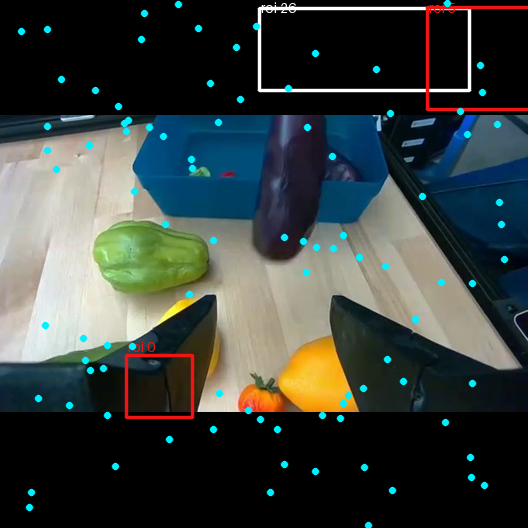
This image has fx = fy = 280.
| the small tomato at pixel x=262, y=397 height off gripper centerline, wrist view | Down by 11 centimetres. |
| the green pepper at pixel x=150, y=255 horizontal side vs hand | Left. |
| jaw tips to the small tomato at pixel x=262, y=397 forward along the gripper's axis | 6 centimetres. |
